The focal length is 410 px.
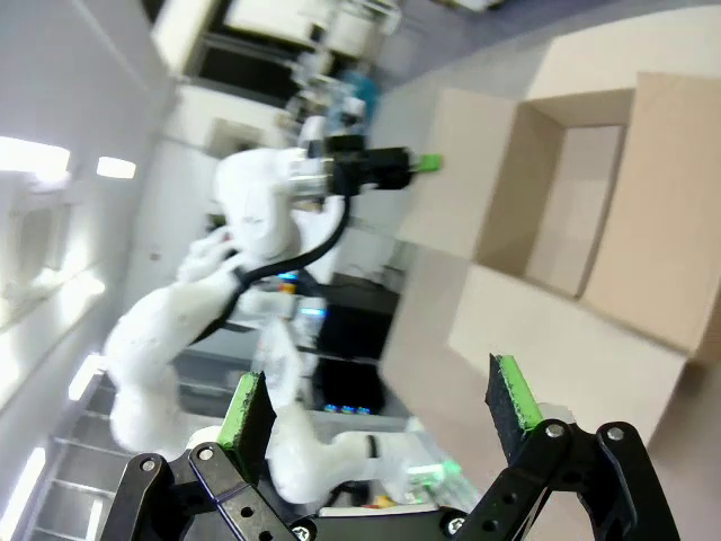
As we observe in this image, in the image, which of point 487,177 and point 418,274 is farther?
point 418,274

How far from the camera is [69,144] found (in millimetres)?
2054

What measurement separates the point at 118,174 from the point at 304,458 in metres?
3.353

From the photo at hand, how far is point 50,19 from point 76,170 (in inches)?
45.28

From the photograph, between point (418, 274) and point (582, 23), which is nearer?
point (418, 274)

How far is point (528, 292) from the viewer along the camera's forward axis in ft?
1.480

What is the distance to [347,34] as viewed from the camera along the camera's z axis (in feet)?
14.049

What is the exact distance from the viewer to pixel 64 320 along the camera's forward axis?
2513mm

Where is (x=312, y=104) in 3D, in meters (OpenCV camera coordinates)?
(-0.490, -1.769, 3.872)

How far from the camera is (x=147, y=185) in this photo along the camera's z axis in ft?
12.997

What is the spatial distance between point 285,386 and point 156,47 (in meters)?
3.190

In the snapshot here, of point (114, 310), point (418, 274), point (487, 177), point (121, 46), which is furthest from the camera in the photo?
point (114, 310)

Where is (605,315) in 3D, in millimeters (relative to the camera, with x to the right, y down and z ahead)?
(234, 34, 345)

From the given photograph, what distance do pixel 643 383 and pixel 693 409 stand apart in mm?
110

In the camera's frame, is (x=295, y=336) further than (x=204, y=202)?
No

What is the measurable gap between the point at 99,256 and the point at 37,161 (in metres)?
1.499

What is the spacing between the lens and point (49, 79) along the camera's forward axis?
5.152 feet

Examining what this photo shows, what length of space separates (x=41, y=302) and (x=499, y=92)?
3104 millimetres

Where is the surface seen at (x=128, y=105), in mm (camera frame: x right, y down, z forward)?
(-1951, -1465, 2853)

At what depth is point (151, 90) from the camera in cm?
323.9

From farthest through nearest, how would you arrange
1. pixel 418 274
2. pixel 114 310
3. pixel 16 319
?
1. pixel 114 310
2. pixel 16 319
3. pixel 418 274

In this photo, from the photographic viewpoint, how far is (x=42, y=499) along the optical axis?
206.2 centimetres

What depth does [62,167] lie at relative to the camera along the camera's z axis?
6.745 feet
